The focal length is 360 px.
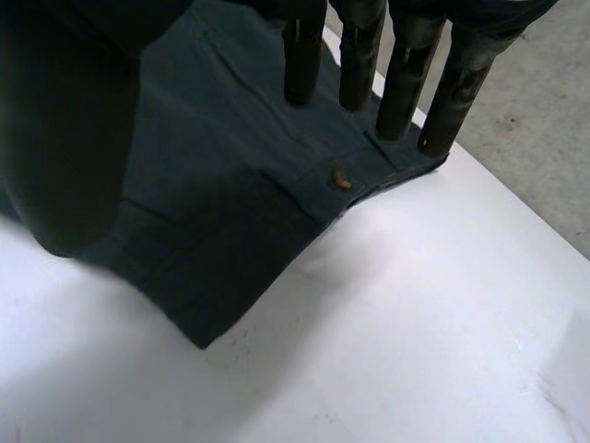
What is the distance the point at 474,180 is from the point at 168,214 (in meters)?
0.455

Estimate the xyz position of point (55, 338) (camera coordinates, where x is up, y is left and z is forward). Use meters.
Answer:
(-0.044, 0.088, 0.133)

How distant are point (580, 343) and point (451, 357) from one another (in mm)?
192

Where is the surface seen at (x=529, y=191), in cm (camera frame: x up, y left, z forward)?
(4.2, -37.3, 56.5)

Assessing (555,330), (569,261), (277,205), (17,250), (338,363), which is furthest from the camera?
(569,261)

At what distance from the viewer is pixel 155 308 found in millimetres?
160

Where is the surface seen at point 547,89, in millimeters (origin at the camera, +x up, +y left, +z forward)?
(186, -370, 522)

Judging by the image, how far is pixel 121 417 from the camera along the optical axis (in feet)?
0.418

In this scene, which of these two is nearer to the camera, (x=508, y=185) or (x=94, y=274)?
(x=94, y=274)

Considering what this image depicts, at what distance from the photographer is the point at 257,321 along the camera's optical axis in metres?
0.181

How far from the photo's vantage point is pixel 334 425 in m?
0.165

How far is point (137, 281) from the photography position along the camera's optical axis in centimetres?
16.4

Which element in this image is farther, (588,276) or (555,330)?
(588,276)

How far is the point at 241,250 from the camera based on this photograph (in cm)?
20.4

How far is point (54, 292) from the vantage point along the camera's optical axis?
0.471 ft

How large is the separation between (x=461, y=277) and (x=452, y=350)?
0.086 metres

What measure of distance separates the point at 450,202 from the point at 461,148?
24.6 centimetres

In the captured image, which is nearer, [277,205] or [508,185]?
[277,205]

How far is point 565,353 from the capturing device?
305 mm

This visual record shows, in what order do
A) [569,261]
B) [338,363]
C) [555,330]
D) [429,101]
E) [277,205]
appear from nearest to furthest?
[338,363], [277,205], [555,330], [569,261], [429,101]

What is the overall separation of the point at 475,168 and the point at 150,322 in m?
0.544

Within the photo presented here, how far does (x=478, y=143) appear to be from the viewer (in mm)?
595

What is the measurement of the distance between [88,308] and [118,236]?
4.0 centimetres
